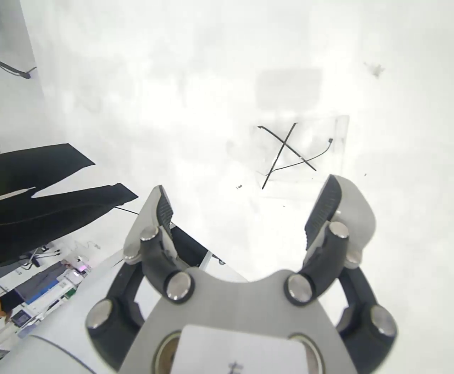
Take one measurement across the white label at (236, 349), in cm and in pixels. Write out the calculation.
Physical size ≈ 3.6 cm
Edges: (177, 349), (304, 349)
Apparent size = 304 − 177 = 127 px
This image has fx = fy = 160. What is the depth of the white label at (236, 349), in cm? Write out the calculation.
Depth = focal length × physical size ÷ apparent size = 160 × 3.6 ÷ 127 = 4.5 cm
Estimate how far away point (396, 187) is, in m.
0.180
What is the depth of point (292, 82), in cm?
17.3
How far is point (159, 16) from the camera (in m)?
0.193
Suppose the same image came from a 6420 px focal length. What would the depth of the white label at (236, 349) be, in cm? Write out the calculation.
Depth = focal length × physical size ÷ apparent size = 6420 × 3.6 ÷ 127 = 182.0 cm
